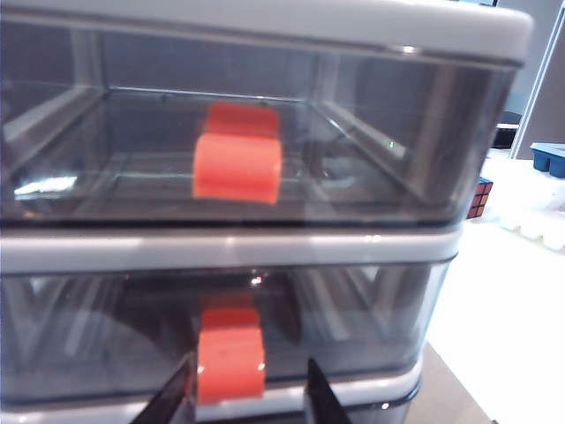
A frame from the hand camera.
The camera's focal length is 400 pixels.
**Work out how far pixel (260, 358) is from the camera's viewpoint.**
roughly 3.9 in

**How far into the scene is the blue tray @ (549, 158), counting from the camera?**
roughly 22.9 in

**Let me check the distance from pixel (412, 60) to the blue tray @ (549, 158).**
roughly 23.8 in

